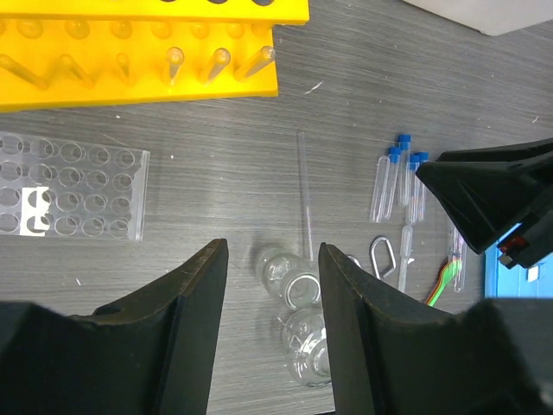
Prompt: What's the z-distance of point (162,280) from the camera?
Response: Approximately 98mm

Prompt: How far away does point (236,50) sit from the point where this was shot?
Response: Approximately 304mm

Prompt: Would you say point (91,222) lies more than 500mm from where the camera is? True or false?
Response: False

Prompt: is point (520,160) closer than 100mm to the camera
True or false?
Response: False

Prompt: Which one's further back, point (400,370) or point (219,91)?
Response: Point (219,91)

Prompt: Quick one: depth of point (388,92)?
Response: Approximately 381mm

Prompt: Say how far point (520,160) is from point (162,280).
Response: Approximately 247mm

